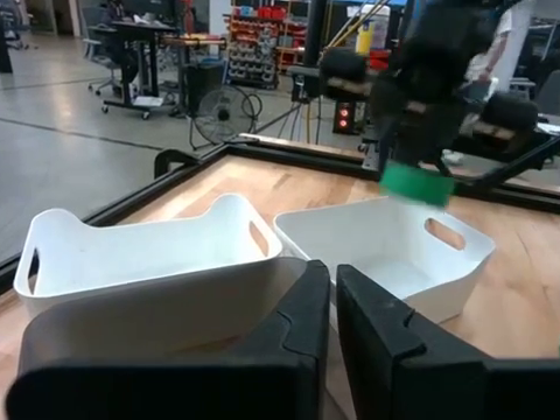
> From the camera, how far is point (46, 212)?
33.8 centimeters
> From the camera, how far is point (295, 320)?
7.1 centimeters
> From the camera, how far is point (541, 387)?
3.4 centimeters
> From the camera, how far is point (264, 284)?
32.6 centimeters
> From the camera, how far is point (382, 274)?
45.0 centimeters
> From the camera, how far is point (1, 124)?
321.2 centimeters
